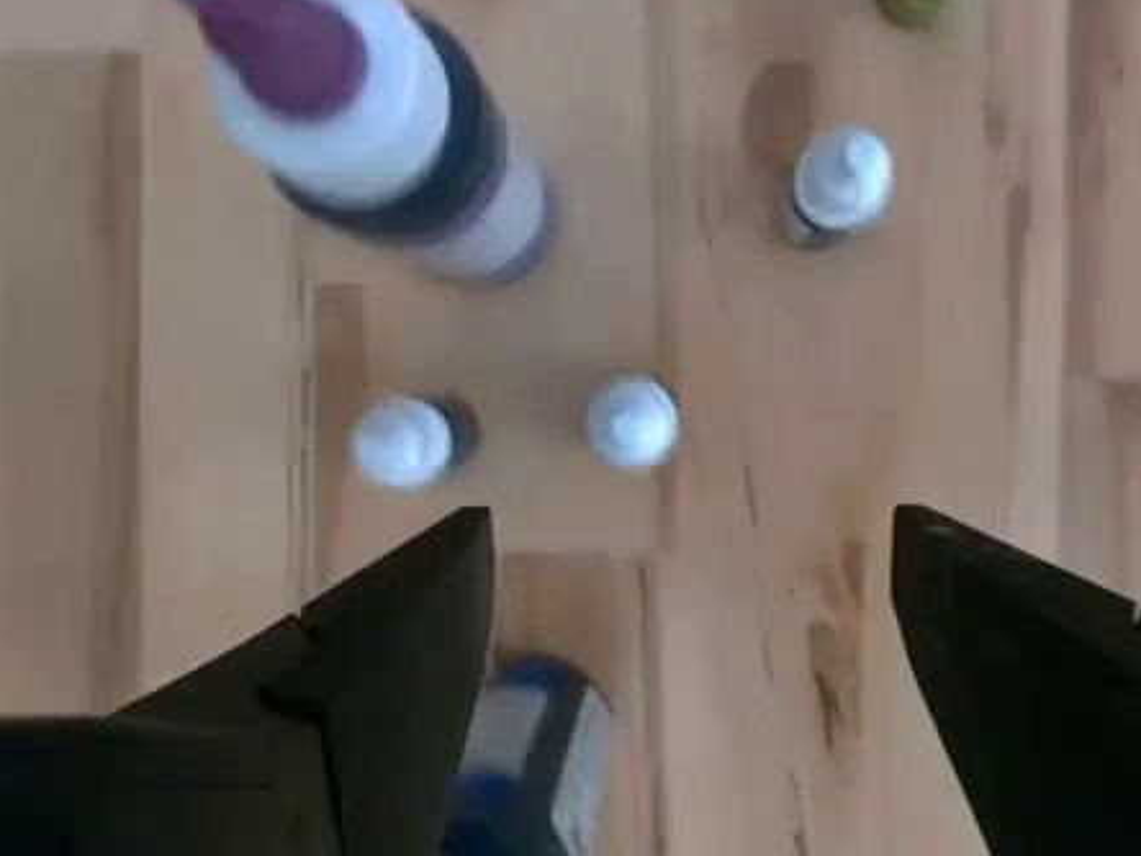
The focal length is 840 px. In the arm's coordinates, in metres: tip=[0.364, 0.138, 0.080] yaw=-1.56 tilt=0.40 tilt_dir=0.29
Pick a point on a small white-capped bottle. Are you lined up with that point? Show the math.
Small white-capped bottle: at (633, 420)
Going straight down, the gripper lands at: (711, 483)
Error right in the image ≈ -0.015 m
Error up in the image ≈ 0.015 m
Image right, in the arm's axes = (cos(yaw), sin(yaw)) = (cos(-1.56), sin(-1.56)) = (0.011, -1.000)
Image up, in the arm's axes = (-sin(yaw), cos(yaw)) = (1.000, 0.011)
Move = error right × image right + error up × image up = -0.015 × (0.011, -1.000) + 0.015 × (1.000, 0.011) = (0.015, 0.015) m
New position = tip + move = (0.364, 0.138) + (0.015, 0.015) = (0.379, 0.153) m
Distance to move = √(0.015² + 0.015²) = 0.021 m
Lined up (within 0.02 m)? 0.021 ≥ 0.02, so no
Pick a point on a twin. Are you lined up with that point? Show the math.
Twin: at (407, 440)
Going straight down, the gripper lands at: (711, 483)
Error right in the image ≈ -0.057 m
Error up in the image ≈ 0.011 m
Image right, in the arm's axes = (cos(yaw), sin(yaw)) = (cos(-1.56), sin(-1.56)) = (0.011, -1.000)
Image up, in the arm's axes = (-sin(yaw), cos(yaw)) = (1.000, 0.011)
Move = error right × image right + error up × image up = -0.057 × (0.011, -1.000) + 0.011 × (1.000, 0.011) = (0.010, 0.057) m
New position = tip + move = (0.364, 0.138) + (0.010, 0.057) = (0.374, 0.195) m
Distance to move = √(0.010² + 0.057²) = 0.058 m
Lined up (within 0.02 m)? 0.058 ≥ 0.02, so no
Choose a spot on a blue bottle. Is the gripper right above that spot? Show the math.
Blue bottle: at (546, 751)
Going straight down, the gripper lands at: (711, 483)
Error right in the image ≈ -0.029 m
Error up in the image ≈ -0.046 m
Image right, in the arm's axes = (cos(yaw), sin(yaw)) = (cos(-1.56), sin(-1.56)) = (0.011, -1.000)
Image up, in the arm's axes = (-sin(yaw), cos(yaw)) = (1.000, 0.011)
Move = error right × image right + error up × image up = -0.029 × (0.011, -1.000) + (-0.046) × (1.000, 0.011) = (-0.046, 0.028) m
New position = tip + move = (0.364, 0.138) + (-0.046, 0.028) = (0.318, 0.166) m
Distance to move = √((-0.046)² + 0.028²) = 0.054 m
Lined up (within 0.02 m)? 0.054 ≥ 0.02, so no
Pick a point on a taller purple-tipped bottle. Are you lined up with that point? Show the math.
Taller purple-tipped bottle: at (366, 106)
Going straight down, the gripper lands at: (711, 483)
Error right in the image ≈ -0.040 m
Error up in the image ≈ 0.053 m
Image right, in the arm's axes = (cos(yaw), sin(yaw)) = (cos(-1.56), sin(-1.56)) = (0.011, -1.000)
Image up, in the arm's axes = (-sin(yaw), cos(yaw)) = (1.000, 0.011)
Move = error right × image right + error up × image up = -0.040 × (0.011, -1.000) + 0.053 × (1.000, 0.011) = (0.053, 0.041) m
New position = tip + move = (0.364, 0.138) + (0.053, 0.041) = (0.417, 0.179) m
Distance to move = √(0.053² + 0.041²) = 0.067 m
Lined up (within 0.02 m)? 0.067 ≥ 0.02, so no
